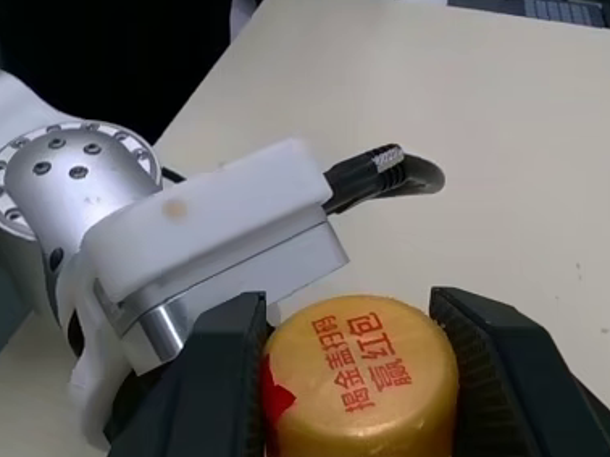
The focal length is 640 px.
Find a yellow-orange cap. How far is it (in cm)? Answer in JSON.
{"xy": [359, 389], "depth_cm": 8.0}
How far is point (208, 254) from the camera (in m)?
0.125
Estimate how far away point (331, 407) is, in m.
0.078
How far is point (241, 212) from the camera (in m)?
0.128
